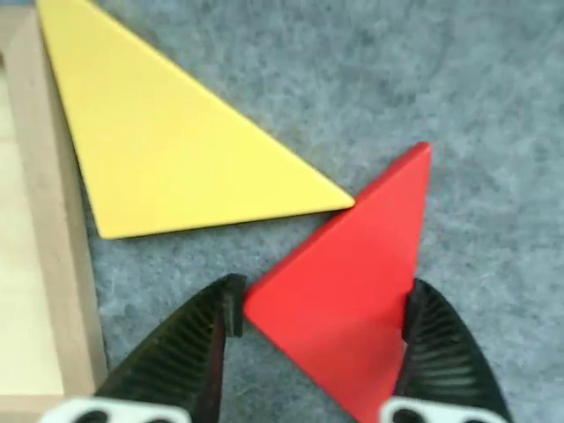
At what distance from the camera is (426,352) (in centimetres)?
8.9

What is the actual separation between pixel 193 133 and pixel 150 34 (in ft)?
0.09

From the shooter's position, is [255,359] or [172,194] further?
[255,359]

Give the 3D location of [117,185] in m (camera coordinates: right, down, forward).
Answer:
(-0.046, -0.007, 0.104)

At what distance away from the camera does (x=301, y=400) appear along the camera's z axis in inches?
5.10

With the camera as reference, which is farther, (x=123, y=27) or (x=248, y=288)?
(x=248, y=288)

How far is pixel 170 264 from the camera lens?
11.9 cm

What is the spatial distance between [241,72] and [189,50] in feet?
0.05

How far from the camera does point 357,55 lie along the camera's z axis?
104 mm

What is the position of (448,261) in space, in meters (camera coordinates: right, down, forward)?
(0.046, 0.015, 0.117)

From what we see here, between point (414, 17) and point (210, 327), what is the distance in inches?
3.64

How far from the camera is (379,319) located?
11.2cm

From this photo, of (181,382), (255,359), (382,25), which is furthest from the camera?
(255,359)

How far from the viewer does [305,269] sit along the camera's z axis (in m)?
0.11

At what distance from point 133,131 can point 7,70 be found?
33 mm

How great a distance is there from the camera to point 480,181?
112 mm

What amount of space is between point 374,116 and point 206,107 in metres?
0.04

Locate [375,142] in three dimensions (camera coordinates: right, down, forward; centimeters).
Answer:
(2.3, -1.9, 10.9)

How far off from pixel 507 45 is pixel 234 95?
0.236ft

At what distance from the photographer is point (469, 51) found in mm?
103

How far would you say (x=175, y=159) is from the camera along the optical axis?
102mm

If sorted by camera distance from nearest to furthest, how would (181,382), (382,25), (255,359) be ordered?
(181,382) → (382,25) → (255,359)

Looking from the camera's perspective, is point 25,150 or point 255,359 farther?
point 255,359
